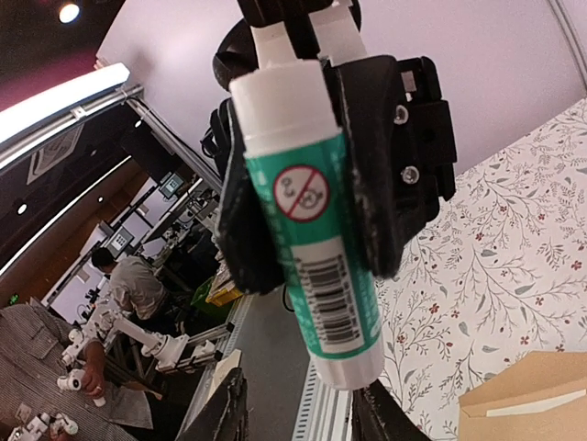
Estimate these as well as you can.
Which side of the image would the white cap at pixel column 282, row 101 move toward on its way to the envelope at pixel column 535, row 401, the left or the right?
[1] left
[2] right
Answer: 2
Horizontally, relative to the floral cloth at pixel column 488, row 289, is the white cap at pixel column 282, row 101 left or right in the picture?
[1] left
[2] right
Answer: 1
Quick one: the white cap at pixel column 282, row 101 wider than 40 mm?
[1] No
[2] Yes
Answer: 1
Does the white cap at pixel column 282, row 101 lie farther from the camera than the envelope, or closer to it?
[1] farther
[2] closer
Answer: 2
